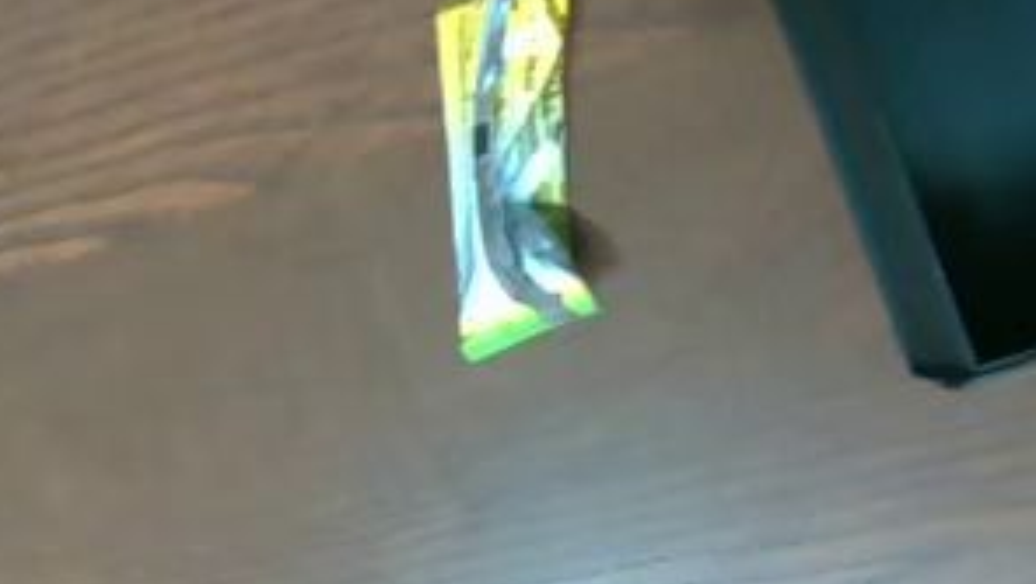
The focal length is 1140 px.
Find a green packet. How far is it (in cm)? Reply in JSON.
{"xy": [505, 19], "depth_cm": 35.2}
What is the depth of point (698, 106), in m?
0.37
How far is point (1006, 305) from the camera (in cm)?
34.1
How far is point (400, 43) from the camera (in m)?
0.39
